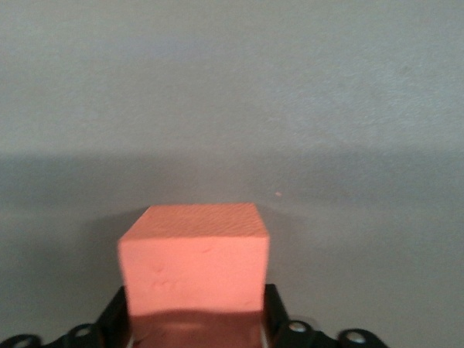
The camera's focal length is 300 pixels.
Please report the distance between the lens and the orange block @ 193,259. About 119 mm
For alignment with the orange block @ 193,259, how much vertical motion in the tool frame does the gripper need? Up 36 mm
